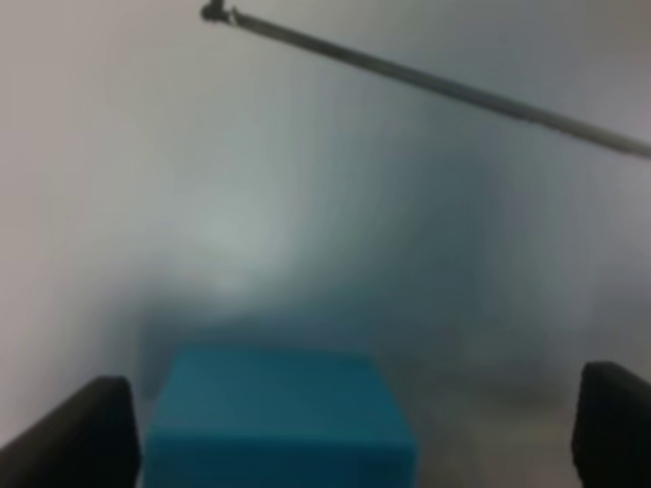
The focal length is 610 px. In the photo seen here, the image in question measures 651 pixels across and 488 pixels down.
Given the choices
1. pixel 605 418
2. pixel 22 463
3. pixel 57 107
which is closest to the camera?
pixel 22 463

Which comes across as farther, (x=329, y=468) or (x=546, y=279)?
(x=546, y=279)

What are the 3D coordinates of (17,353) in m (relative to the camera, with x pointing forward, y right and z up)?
(0.145, -0.071, -0.025)

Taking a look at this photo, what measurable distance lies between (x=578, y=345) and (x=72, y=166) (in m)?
0.12

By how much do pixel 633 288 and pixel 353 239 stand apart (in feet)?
0.22

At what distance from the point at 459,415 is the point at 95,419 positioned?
0.09 meters

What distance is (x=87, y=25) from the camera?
133 mm

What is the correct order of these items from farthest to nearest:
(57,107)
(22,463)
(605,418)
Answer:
(57,107)
(605,418)
(22,463)

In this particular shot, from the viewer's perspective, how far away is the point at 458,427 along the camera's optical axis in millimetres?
150

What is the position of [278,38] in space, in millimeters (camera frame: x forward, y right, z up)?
(137, -10, 47)

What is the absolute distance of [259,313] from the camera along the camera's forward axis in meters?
0.15

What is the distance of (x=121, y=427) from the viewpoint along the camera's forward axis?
0.368 ft

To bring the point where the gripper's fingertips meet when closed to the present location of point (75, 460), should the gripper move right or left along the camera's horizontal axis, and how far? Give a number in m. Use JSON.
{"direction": "left", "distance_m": 0.043}

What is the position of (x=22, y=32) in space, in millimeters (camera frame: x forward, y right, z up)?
(134, -65, 47)

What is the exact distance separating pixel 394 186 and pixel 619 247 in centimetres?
5.5

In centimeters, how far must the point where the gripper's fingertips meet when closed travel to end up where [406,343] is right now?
3.2

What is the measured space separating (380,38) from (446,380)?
0.08m

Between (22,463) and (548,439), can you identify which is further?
(548,439)

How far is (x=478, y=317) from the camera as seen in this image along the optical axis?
146 millimetres

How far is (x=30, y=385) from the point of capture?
0.477 feet

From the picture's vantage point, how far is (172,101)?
0.14m

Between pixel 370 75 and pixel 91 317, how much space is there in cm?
8.6

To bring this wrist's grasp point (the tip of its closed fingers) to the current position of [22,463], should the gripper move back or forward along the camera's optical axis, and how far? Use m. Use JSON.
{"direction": "back", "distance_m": 0.034}

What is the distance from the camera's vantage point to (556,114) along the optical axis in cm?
14.0

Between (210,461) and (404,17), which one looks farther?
(404,17)

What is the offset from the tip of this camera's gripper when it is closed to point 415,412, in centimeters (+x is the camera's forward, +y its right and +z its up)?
(3.0, 1.8, -0.9)

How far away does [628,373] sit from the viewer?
4.31 inches
